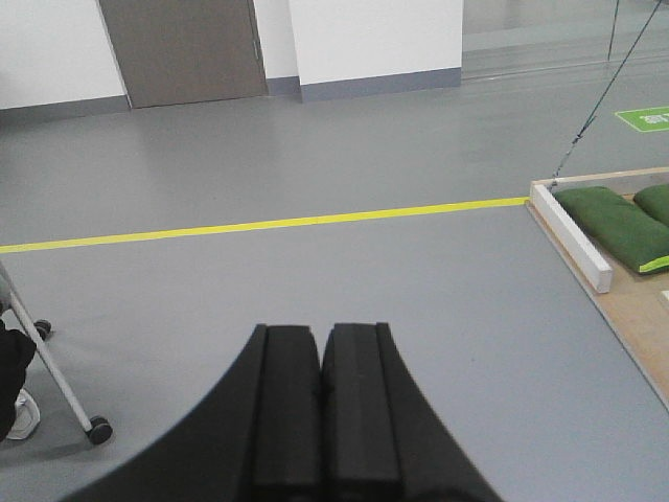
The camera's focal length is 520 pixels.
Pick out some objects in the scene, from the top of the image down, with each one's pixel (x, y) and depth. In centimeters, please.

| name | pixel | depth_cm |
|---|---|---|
| brown door | [167, 51] | 326.8 |
| green bean bag | [653, 201] | 162.2 |
| green bean bag | [638, 241] | 143.0 |
| wooden cornhole board | [635, 306] | 132.9 |
| white shoe | [28, 416] | 123.8 |

